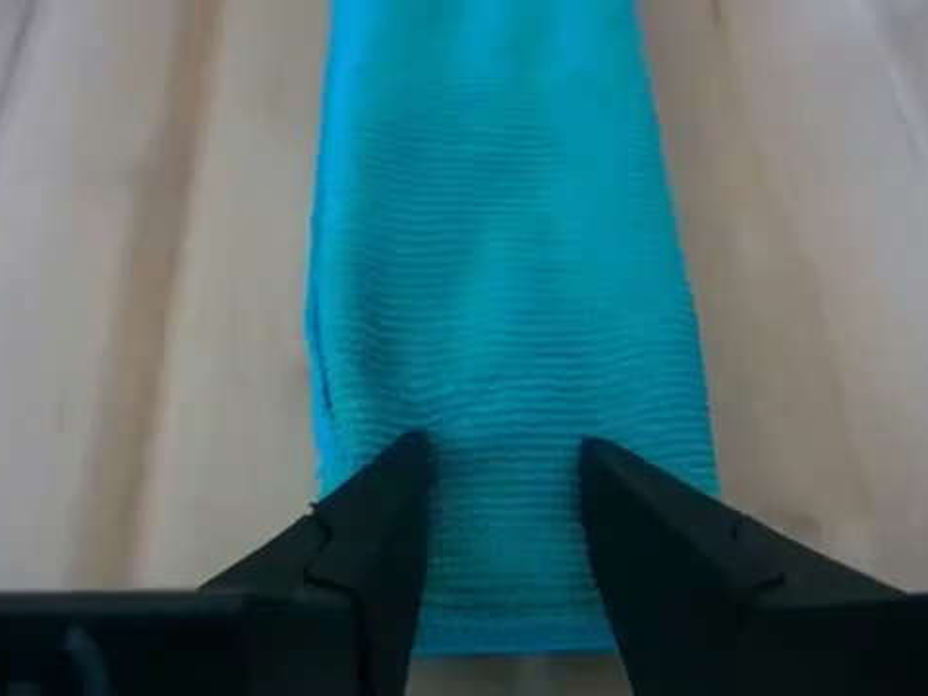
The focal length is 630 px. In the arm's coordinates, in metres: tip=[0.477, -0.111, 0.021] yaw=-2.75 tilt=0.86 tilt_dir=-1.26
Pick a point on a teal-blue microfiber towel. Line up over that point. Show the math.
Teal-blue microfiber towel: at (501, 318)
Going straight down, the gripper lands at: (506, 463)
Offset right in the picture ≈ -0.002 m
Offset up in the picture ≈ 0.025 m
Picture right, in the arm's axes = (cos(yaw), sin(yaw)) = (cos(-2.75), sin(-2.75)) = (-0.924, -0.382)
Picture up, in the arm's axes = (-sin(yaw), cos(yaw)) = (0.382, -0.924)
Move = offset right × picture right + offset up × picture up = -0.002 × (-0.924, -0.382) + 0.025 × (0.382, -0.924) = (0.011, -0.022) m
Target = tip + move = (0.477, -0.111) + (0.011, -0.022) = (0.488, -0.133) m
Distance to move = √(0.011² + (-0.022)²) = 0.025 m
Lined up already (within 0.02 m)? 0.025 ≥ 0.02, so no
